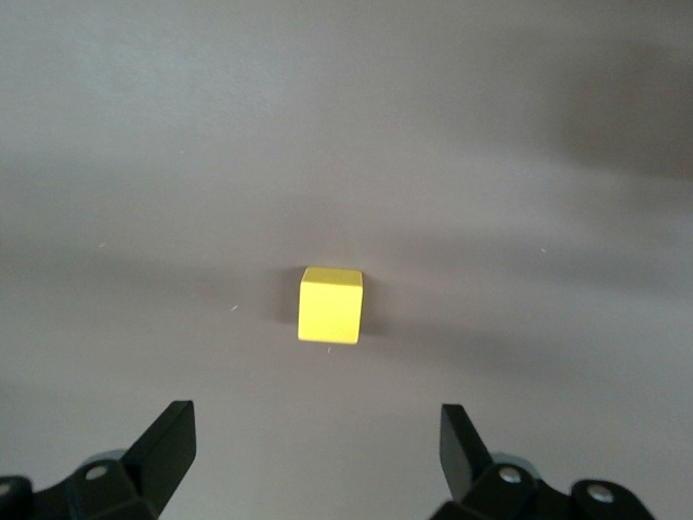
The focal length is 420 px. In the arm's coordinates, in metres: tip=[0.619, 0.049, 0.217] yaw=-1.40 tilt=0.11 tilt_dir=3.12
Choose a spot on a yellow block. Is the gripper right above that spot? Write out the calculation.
Yellow block: pixel (330, 298)
Where the gripper would land: (337, 287)
Error right in the image ≈ -0.005 m
Error up in the image ≈ -0.008 m
Image right, in the arm's axes = (cos(yaw), sin(yaw)) = (cos(-1.40), sin(-1.40)) = (0.170, -0.985)
Image up, in the arm's axes = (-sin(yaw), cos(yaw)) = (0.985, 0.170)
Move = error right · image right + error up · image up = -0.005 · (0.170, -0.985) + (-0.008) · (0.985, 0.170) = (-0.009, 0.004) m
Goal = tip + move = (0.619, 0.049) + (-0.009, 0.004) = (0.610, 0.053) m
Distance to move = √((-0.009)² + 0.004²) = 0.010 m
Lined up (within 0.02 m)? 0.010 < 0.02, so yes
